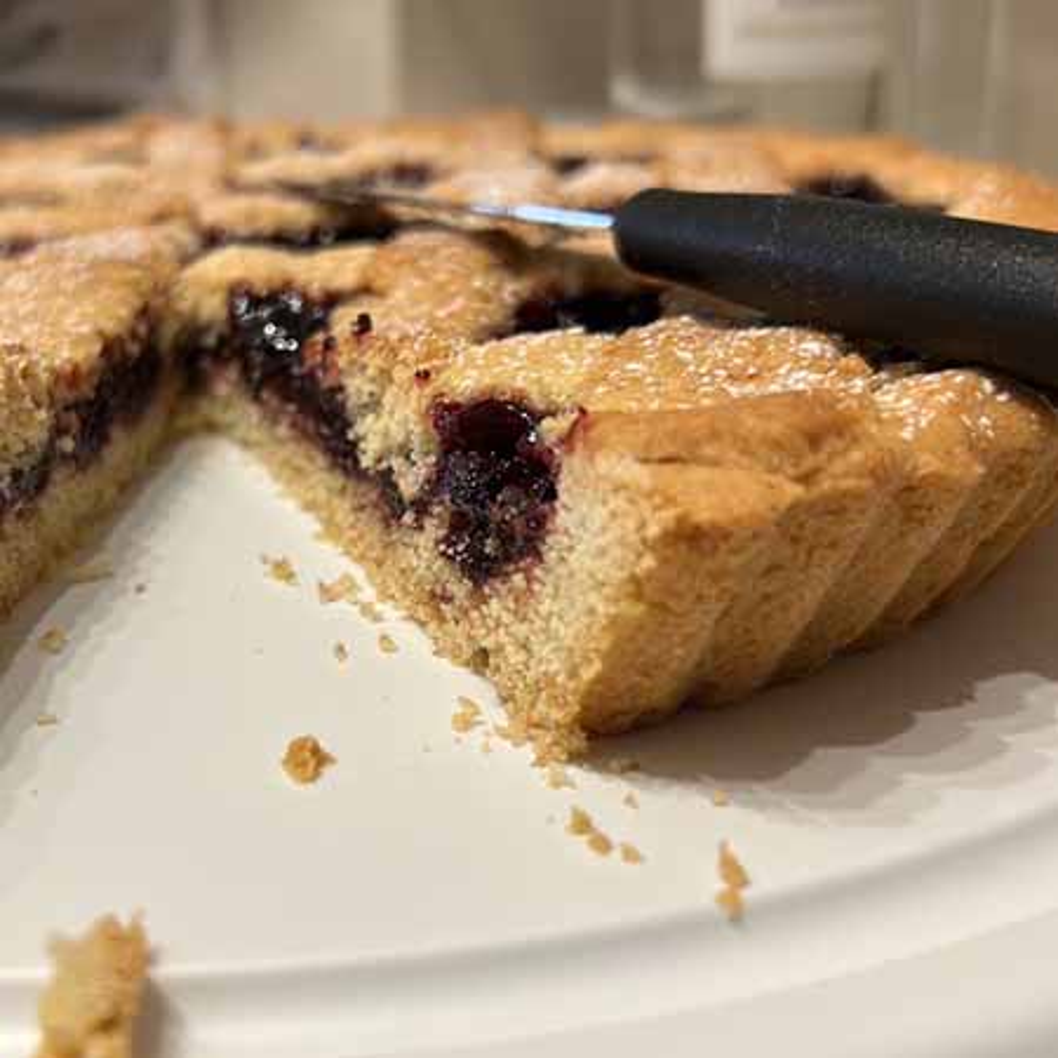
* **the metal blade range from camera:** 34.9 centimeters
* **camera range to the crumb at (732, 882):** 25.2 centimeters
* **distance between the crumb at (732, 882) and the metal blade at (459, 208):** 14.0 centimeters
